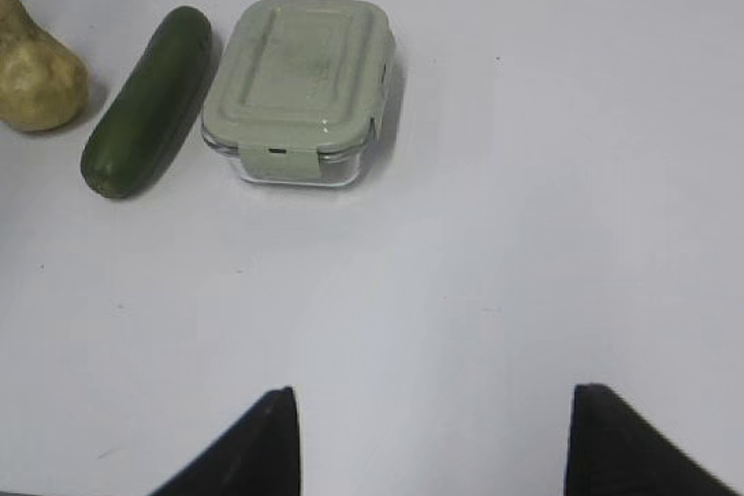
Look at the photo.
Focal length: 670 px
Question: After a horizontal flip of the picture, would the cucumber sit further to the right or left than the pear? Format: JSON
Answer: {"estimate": "left"}

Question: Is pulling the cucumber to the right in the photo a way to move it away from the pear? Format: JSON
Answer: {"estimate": "yes"}

